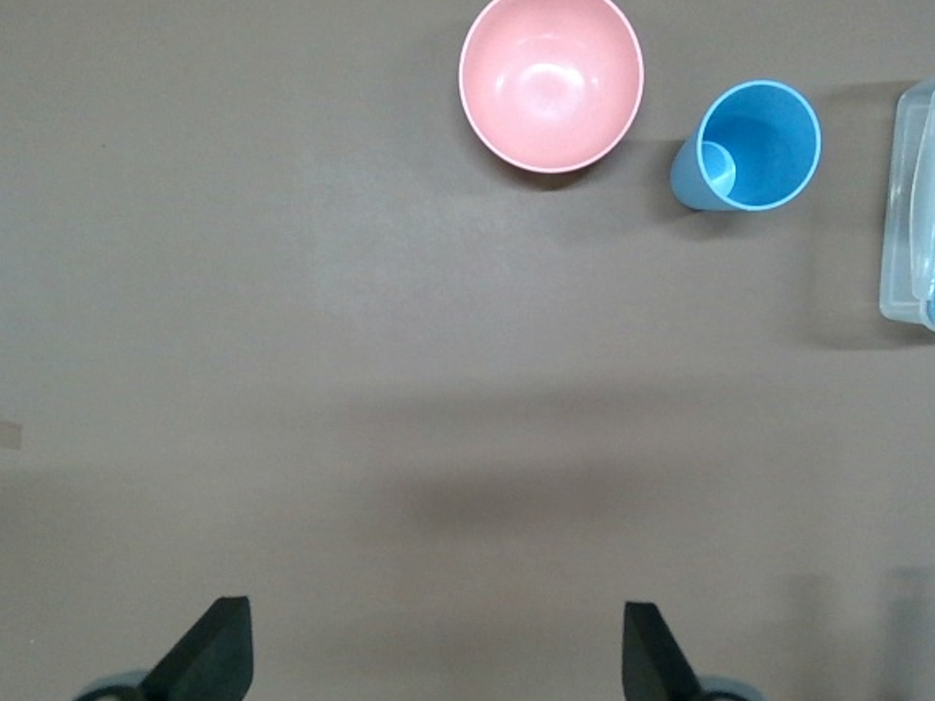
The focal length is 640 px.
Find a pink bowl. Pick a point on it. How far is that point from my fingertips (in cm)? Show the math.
Where the fingertips would meet: pixel (443, 615), depth ≈ 16.4 cm
Pink bowl: pixel (551, 64), depth ≈ 49.2 cm
Forward = object depth - fingertip depth = 49.2 - 16.4 = 32.8 cm
Right of the fingertips ≈ 6.3 cm
Down from the fingertips ≈ -31.1 cm
Distance = sqrt(forward^2 + right^2 + down^2) = sqrt(32.8^2 + 6.3^2 + (-31.1)^2) = 45.6 cm
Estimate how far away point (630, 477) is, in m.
0.56
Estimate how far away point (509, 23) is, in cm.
47.1
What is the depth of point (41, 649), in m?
0.57
